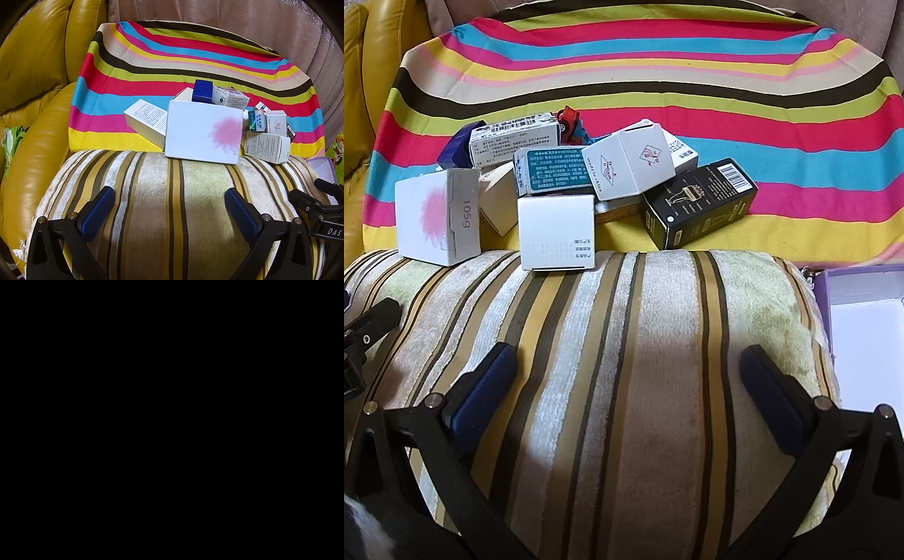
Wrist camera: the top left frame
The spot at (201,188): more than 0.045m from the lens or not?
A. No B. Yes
B
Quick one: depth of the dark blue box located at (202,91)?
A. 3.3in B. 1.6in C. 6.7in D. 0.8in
C
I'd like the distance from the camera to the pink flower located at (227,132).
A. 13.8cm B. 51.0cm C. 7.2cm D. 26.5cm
A
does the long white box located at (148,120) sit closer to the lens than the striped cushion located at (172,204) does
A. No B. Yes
A
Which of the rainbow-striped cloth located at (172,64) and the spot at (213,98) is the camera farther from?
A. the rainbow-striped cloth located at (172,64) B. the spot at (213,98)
A
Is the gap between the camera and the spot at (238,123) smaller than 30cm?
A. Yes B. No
A
